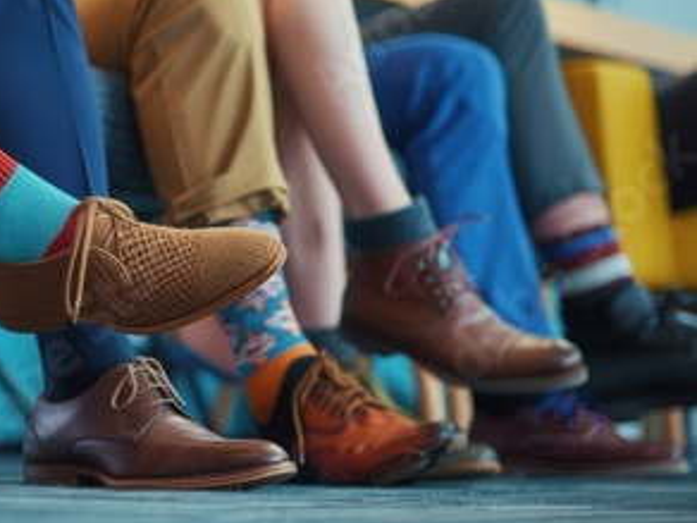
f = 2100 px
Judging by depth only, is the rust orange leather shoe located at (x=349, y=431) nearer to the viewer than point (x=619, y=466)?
Yes

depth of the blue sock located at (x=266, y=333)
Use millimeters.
2155 mm

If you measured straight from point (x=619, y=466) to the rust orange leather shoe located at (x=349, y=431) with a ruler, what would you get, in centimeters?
56.0 cm

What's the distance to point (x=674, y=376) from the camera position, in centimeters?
259.8 cm

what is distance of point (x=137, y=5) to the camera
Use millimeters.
2405 mm

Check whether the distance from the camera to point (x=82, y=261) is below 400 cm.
Yes

